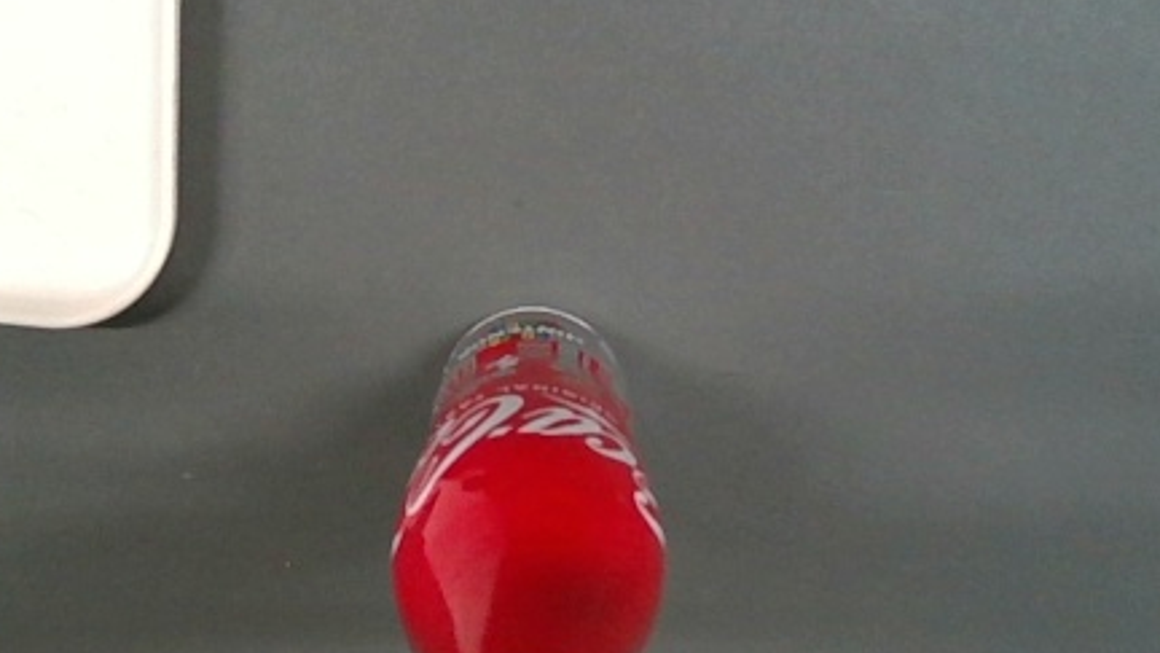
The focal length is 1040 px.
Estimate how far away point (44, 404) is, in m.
0.296
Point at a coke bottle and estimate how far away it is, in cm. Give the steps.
Pixel: (527, 546)
Edges: (406, 626), (651, 626)
Size in pixels = 651 - 406 = 245 px
True size ≈ 4.0 cm
Depth = focal length × true size / size in pixels = 1040 × 4.0 / 245 = 17.0 cm
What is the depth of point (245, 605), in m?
0.312
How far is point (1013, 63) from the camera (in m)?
0.277
